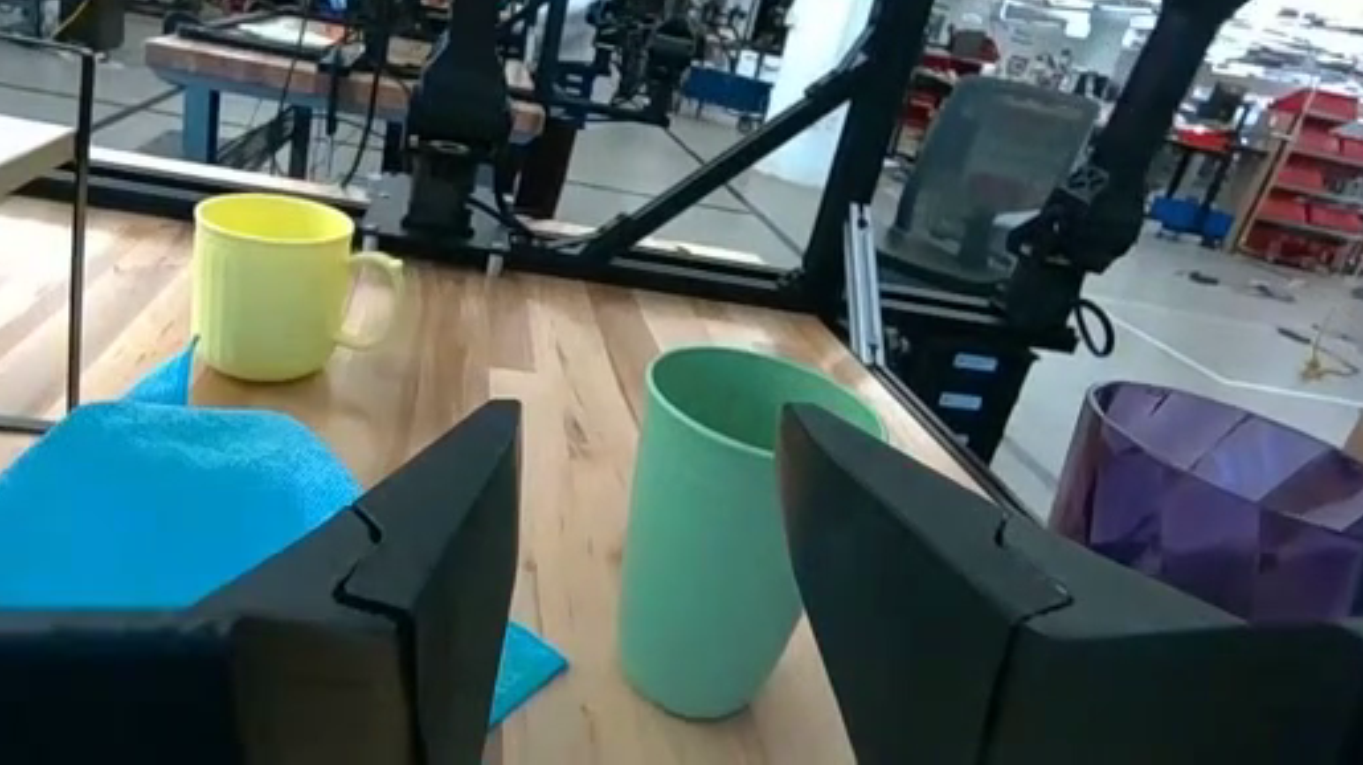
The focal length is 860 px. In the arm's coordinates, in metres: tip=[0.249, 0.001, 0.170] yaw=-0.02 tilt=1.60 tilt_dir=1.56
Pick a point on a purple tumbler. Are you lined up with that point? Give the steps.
Purple tumbler: at (1205, 496)
Where the gripper would land if it went straight down: below the picture
Error right in the picture ≈ 0.161 m
Error up in the picture ≈ 0.098 m
Picture right, in the arm's axes = (cos(yaw), sin(yaw)) = (cos(-0.02), sin(-0.02)) = (1.000, -0.020)
Picture up, in the arm's axes = (-sin(yaw), cos(yaw)) = (0.020, 1.000)
Move = error right × picture right + error up × picture up = 0.161 × (1.000, -0.020) + 0.098 × (0.020, 1.000) = (0.163, 0.095) m
Goal = tip + move = (0.249, 0.001) + (0.163, 0.095) = (0.412, 0.096) m
Distance to move = √(0.163² + 0.095²) = 0.189 m
Lined up (within 0.02 m)? 0.189 ≥ 0.02, so no
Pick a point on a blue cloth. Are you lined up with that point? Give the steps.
Blue cloth: at (165, 491)
Where the gripper would land if it went straight down: below the picture
Error right in the picture ≈ -0.137 m
Error up in the picture ≈ 0.165 m
Picture right, in the arm's axes = (cos(yaw), sin(yaw)) = (cos(-0.02), sin(-0.02)) = (1.000, -0.020)
Picture up, in the arm's axes = (-sin(yaw), cos(yaw)) = (0.020, 1.000)
Move = error right × picture right + error up × picture up = -0.137 × (1.000, -0.020) + 0.165 × (0.020, 1.000) = (-0.134, 0.168) m
Goal = tip + move = (0.249, 0.001) + (-0.134, 0.168) = (0.115, 0.169) m
Distance to move = √((-0.134)² + 0.168²) = 0.215 m
Lined up (within 0.02 m)? 0.215 ≥ 0.02, so no
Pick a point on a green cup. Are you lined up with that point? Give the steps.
Green cup: at (713, 607)
Where the gripper would land if it went straight down: below the picture
Error right in the picture ≈ 0.058 m
Error up in the picture ≈ 0.146 m
Picture right, in the arm's axes = (cos(yaw), sin(yaw)) = (cos(-0.02), sin(-0.02)) = (1.000, -0.020)
Picture up, in the arm's axes = (-sin(yaw), cos(yaw)) = (0.020, 1.000)
Move = error right × picture right + error up × picture up = 0.058 × (1.000, -0.020) + 0.146 × (0.020, 1.000) = (0.061, 0.145) m
Goal = tip + move = (0.249, 0.001) + (0.061, 0.145) = (0.310, 0.146) m
Distance to move = √(0.061² + 0.145²) = 0.157 m
Lined up (within 0.02 m)? 0.157 ≥ 0.02, so no
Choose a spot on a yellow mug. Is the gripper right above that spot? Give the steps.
Yellow mug: at (276, 263)
Where the gripper would land if it went straight down: below the picture
Error right in the picture ≈ -0.160 m
Error up in the picture ≈ 0.339 m
Picture right, in the arm's axes = (cos(yaw), sin(yaw)) = (cos(-0.02), sin(-0.02)) = (1.000, -0.020)
Picture up, in the arm's axes = (-sin(yaw), cos(yaw)) = (0.020, 1.000)
Move = error right × picture right + error up × picture up = -0.160 × (1.000, -0.020) + 0.339 × (0.020, 1.000) = (-0.153, 0.342) m
Goal = tip + move = (0.249, 0.001) + (-0.153, 0.342) = (0.096, 0.343) m
Distance to move = √((-0.153)² + 0.342²) = 0.375 m
Lined up (within 0.02 m)? 0.375 ≥ 0.02, so no
